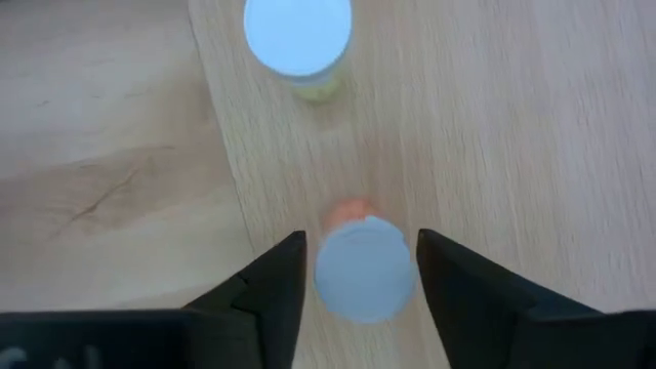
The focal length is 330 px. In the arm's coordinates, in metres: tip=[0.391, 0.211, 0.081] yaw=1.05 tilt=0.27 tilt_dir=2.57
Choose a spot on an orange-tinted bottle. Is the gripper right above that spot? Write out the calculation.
Orange-tinted bottle: pixel (361, 269)
Spot straight below the gripper: (361, 245)
Error right in the image ≈ -0.003 m
Error up in the image ≈ 0.001 m
Image right, in the arm's axes = (cos(yaw), sin(yaw)) = (cos(1.05), sin(1.05)) = (0.498, 0.867)
Image up, in the arm's axes = (-sin(yaw), cos(yaw)) = (-0.867, 0.498)
Move = error right × image right + error up × image up = -0.003 × (0.498, 0.867) + 0.001 × (-0.867, 0.498) = (-0.002, -0.002) m
Target = tip + move = (0.391, 0.211) + (-0.002, -0.002) = (0.389, 0.209) m
Distance to move = √((-0.002)² + (-0.002)²) = 0.003 m
Lined up (within 0.02 m)? 0.003 < 0.02, so yes
